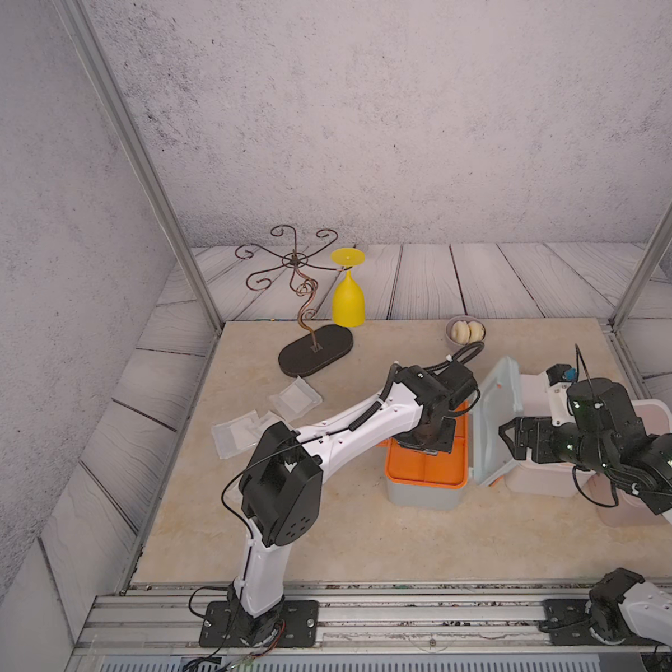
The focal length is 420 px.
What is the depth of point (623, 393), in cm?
51.3
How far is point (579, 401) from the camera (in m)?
0.533
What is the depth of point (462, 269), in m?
1.143
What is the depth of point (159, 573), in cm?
80.5
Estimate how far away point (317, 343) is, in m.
1.142
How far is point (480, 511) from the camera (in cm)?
88.4
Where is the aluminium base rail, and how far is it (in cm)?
(404, 619), 76.2 cm
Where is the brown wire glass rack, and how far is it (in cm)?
(302, 352), 115.0 cm
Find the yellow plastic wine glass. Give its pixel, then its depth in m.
(348, 297), 0.965 m
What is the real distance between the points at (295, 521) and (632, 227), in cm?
102.7
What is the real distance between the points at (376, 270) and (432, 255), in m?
0.156
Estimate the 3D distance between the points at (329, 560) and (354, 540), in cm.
6.0
